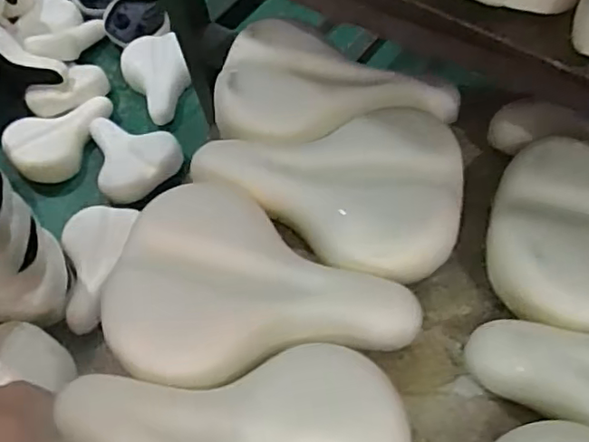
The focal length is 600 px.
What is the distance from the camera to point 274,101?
62.3cm

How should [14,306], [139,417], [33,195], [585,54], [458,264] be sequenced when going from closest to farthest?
[139,417] < [585,54] < [458,264] < [14,306] < [33,195]

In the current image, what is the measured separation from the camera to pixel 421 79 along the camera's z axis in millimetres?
619

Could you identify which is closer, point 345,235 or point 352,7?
point 345,235

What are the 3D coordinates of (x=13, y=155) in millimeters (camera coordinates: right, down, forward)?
(-651, -152, 1381)

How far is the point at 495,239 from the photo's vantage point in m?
0.504

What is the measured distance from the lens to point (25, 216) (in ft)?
3.395

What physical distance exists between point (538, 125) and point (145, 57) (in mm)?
1118

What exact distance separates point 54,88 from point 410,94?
3.540 feet

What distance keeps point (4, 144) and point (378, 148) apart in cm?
111.4

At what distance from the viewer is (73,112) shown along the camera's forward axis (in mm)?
1406

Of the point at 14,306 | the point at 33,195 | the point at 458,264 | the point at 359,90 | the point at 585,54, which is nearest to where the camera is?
the point at 585,54

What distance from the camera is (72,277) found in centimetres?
116.7

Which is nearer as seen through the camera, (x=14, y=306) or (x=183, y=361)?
(x=183, y=361)

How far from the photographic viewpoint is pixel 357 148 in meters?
0.573

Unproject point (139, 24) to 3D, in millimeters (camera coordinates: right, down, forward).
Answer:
(-412, -520, 1583)

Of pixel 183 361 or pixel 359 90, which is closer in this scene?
pixel 183 361

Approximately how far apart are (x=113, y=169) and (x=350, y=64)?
2.724 feet

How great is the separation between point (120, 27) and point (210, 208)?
125.3 cm

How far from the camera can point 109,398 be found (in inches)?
17.05

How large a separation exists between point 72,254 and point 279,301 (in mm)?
818

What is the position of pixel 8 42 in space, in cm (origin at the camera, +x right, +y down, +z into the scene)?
(-68.0, -42.6, 141.9)

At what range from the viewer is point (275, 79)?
25.19 inches
